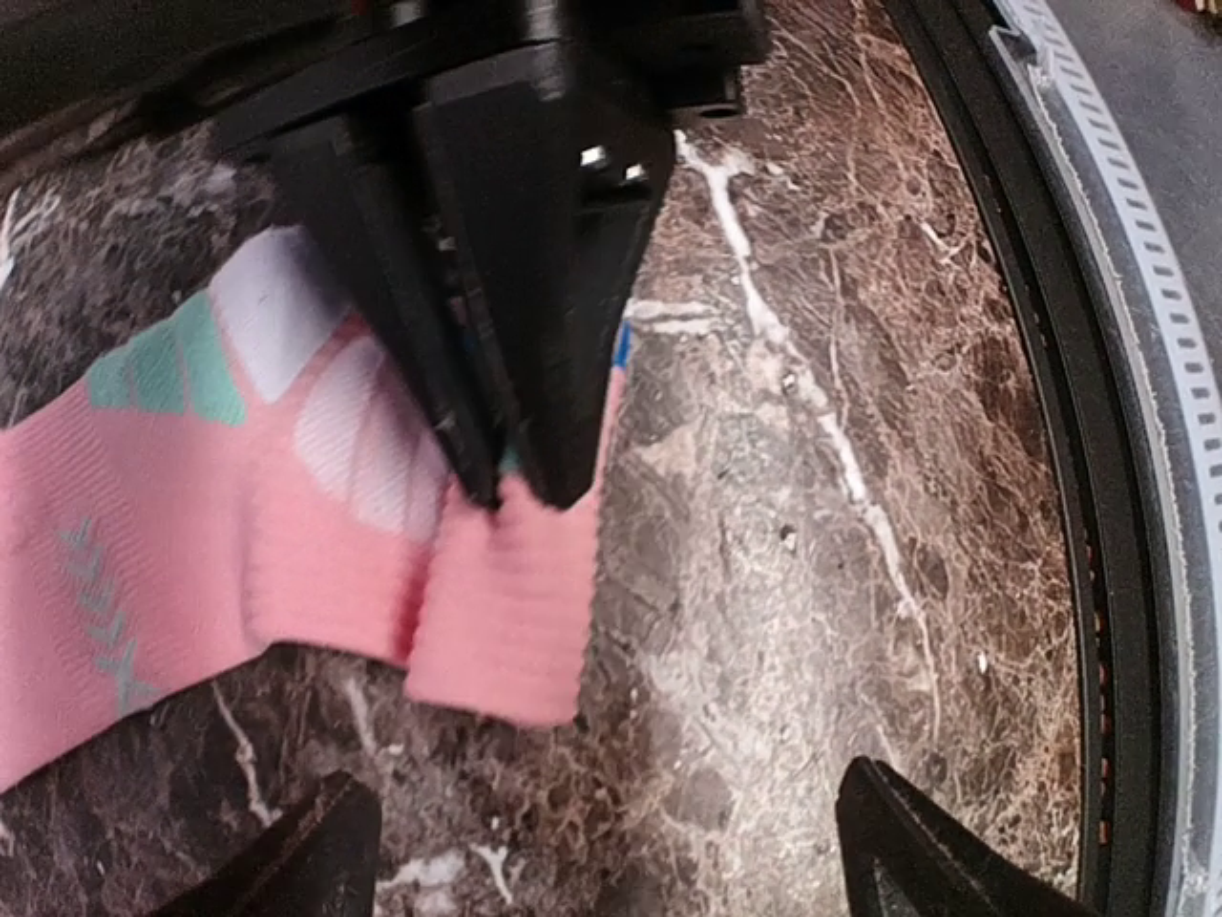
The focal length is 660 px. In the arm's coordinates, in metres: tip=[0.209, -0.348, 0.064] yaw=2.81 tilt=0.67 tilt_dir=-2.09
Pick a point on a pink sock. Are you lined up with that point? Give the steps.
Pink sock: pixel (235, 491)
Spot straight below the gripper: (577, 748)
Gap right in the image ≈ -0.078 m
Gap up in the image ≈ 0.057 m
Image right, in the arm's axes = (cos(yaw), sin(yaw)) = (cos(2.81), sin(2.81)) = (-0.946, 0.326)
Image up, in the arm's axes = (-sin(yaw), cos(yaw)) = (-0.326, -0.946)
Move = gap right × image right + gap up × image up = -0.078 × (-0.946, 0.326) + 0.057 × (-0.326, -0.946) = (0.055, -0.079) m
Goal = tip + move = (0.209, -0.348) + (0.055, -0.079) = (0.264, -0.427) m
Length of the move = √(0.055² + (-0.079)²) = 0.096 m
Lined up (within 0.02 m)? 0.096 ≥ 0.02, so no
